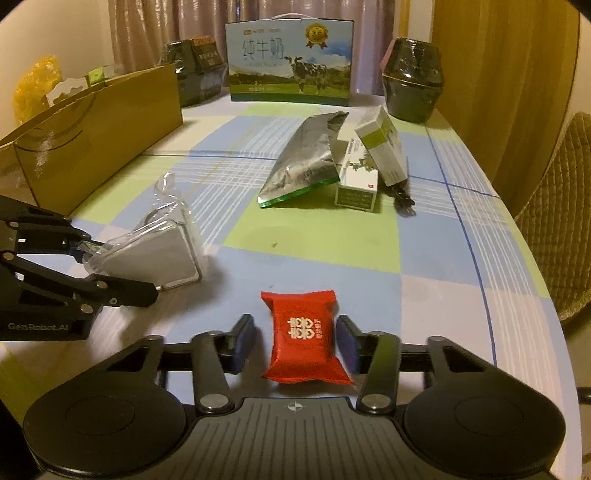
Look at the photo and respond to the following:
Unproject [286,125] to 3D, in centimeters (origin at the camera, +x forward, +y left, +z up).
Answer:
(43.8, 1.4, 22.5)

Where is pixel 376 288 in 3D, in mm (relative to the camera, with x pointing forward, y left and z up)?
(196, -60, -24)

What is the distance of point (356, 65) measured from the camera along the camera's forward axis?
1.184m

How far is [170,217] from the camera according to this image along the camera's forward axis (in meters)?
0.155

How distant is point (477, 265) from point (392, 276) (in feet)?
0.298

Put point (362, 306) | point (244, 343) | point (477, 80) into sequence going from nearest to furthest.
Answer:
point (244, 343), point (362, 306), point (477, 80)

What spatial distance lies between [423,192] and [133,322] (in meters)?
0.319

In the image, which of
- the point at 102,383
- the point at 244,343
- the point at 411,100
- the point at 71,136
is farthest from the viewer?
the point at 411,100

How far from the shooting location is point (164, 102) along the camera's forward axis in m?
0.395

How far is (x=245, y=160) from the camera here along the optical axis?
34.5cm

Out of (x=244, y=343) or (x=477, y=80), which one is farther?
(x=477, y=80)

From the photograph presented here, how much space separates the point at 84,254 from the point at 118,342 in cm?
6.5

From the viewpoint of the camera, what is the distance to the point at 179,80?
49.7cm

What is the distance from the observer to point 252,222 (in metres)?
0.251

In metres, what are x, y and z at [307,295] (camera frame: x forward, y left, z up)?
(0.155, -0.007, -0.023)

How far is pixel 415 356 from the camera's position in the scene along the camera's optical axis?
84 millimetres

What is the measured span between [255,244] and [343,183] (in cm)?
10.2

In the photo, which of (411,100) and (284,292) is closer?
(284,292)

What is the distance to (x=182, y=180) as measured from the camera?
1.035ft

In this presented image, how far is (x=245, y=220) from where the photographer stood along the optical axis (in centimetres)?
25.3

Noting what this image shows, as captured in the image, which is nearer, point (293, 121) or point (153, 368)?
point (153, 368)

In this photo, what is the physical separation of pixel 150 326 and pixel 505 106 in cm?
92.0

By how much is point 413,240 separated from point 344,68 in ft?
1.440
